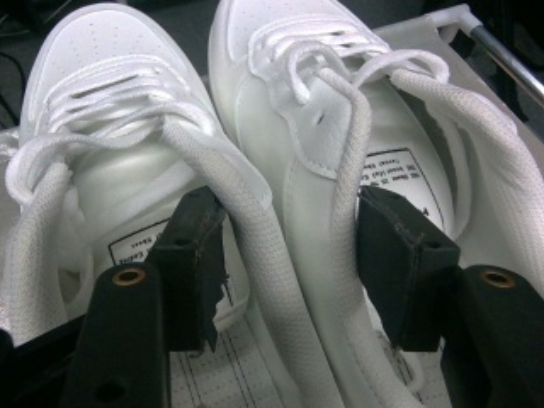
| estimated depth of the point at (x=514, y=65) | 10 inches |
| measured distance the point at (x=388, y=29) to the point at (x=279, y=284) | 9 inches |
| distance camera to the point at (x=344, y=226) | 4 inches |
